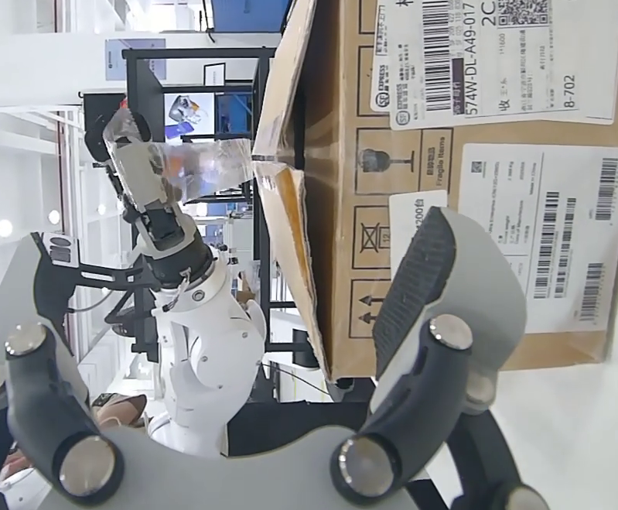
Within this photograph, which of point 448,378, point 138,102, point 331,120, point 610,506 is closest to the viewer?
point 448,378

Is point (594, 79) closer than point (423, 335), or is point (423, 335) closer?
point (423, 335)

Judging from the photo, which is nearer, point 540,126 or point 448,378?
point 448,378

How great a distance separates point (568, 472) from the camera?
286 mm

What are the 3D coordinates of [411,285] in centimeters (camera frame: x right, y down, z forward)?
(2.4, 0.9, 9.6)

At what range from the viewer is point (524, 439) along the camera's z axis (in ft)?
1.07

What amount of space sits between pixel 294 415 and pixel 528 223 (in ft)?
3.19

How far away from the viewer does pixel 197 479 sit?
0.06 meters

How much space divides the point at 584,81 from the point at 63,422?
0.25 m

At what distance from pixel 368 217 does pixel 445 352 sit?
0.398ft

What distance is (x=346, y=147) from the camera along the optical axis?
7.15 inches

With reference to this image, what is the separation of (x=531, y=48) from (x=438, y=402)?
0.19m

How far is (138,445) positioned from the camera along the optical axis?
2.50 inches

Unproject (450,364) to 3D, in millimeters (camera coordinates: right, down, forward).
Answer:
(25, 20, 76)

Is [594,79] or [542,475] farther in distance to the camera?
[542,475]

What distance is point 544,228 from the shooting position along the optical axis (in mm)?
213

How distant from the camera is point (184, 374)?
0.37 metres

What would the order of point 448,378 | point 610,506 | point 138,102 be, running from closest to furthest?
1. point 448,378
2. point 610,506
3. point 138,102

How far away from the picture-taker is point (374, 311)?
0.682 feet

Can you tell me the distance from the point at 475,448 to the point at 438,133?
0.476ft

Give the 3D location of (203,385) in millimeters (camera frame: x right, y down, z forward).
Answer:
(-104, 133, 377)

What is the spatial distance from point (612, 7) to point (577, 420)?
0.810ft

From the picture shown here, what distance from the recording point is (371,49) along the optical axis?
17.1 cm
